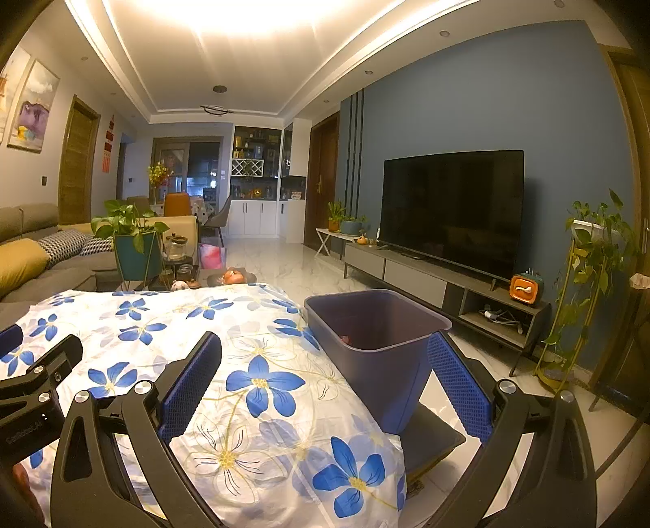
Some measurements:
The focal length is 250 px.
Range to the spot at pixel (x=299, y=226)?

484 cm

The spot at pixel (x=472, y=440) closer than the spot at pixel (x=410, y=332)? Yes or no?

no

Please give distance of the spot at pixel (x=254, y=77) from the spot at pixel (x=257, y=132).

185 cm

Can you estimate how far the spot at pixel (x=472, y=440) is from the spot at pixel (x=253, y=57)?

390 cm

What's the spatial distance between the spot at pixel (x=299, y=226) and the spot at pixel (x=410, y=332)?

446 cm

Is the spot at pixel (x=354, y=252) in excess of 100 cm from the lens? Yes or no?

yes

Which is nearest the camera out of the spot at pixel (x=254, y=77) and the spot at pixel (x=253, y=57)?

the spot at pixel (x=253, y=57)

